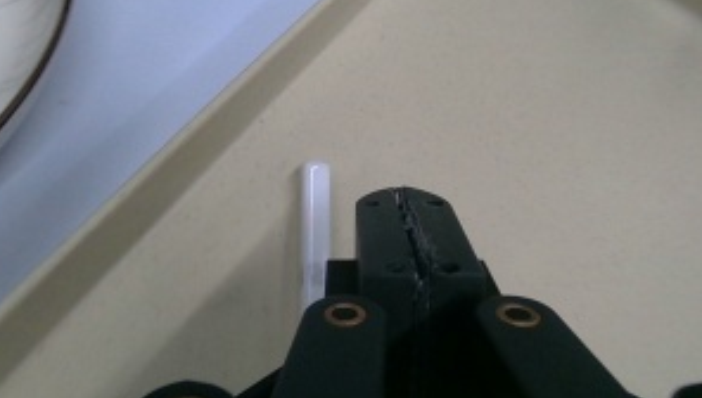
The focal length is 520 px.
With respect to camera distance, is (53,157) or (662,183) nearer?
(53,157)

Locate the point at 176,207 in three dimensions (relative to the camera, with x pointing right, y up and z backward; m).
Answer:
(-0.046, -0.002, -0.135)

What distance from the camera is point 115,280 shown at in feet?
0.408

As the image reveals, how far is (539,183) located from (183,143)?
0.353 ft

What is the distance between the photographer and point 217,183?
5.54 inches

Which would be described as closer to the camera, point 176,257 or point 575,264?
point 176,257

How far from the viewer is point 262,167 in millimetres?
146

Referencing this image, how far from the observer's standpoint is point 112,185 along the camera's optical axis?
13.8cm

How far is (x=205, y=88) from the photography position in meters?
0.157

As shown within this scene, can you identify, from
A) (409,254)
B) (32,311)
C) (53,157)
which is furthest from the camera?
(53,157)

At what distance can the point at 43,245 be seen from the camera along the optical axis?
128 millimetres

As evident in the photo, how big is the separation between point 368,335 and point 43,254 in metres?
0.101

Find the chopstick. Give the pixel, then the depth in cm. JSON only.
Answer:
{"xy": [314, 228], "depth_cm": 14.0}

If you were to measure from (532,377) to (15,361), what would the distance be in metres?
0.108

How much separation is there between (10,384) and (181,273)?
4.2 centimetres

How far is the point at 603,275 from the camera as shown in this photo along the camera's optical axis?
0.153 meters

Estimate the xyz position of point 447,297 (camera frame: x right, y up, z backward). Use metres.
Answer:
(0.014, -0.014, -0.072)

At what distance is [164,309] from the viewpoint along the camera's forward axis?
0.124 meters
